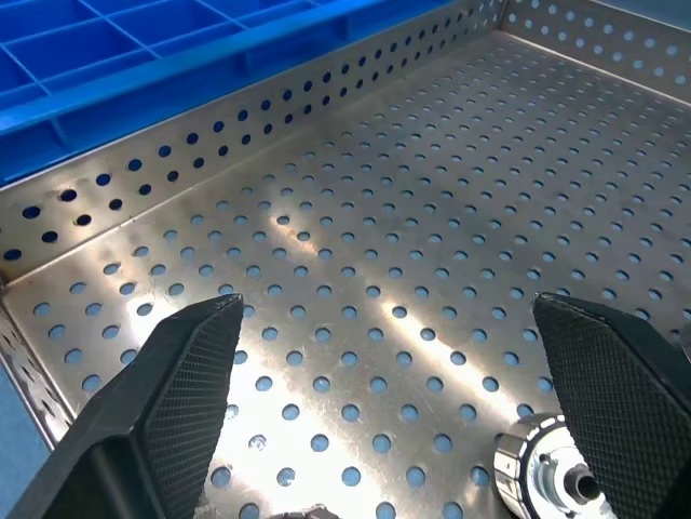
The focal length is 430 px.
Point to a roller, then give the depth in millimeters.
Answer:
(544, 469), 132 millimeters

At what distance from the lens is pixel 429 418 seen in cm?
17.1

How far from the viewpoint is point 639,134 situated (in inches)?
11.93

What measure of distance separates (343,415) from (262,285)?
0.072 m

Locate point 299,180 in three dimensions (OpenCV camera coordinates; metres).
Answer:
(-0.024, -0.046, 0.253)

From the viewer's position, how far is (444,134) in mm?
293

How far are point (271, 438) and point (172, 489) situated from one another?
0.106 metres

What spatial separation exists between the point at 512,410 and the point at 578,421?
0.098 m

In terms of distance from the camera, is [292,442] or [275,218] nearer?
[292,442]

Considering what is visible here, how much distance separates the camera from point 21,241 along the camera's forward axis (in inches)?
7.48

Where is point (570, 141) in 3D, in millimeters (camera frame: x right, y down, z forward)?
(159, -81, 295)

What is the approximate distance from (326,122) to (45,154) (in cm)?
16.6

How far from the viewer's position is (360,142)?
280 millimetres

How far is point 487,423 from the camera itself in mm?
171

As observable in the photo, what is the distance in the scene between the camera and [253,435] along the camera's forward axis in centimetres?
16.4

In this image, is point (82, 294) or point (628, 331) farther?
point (82, 294)

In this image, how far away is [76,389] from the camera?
166mm

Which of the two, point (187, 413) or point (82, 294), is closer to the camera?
point (187, 413)
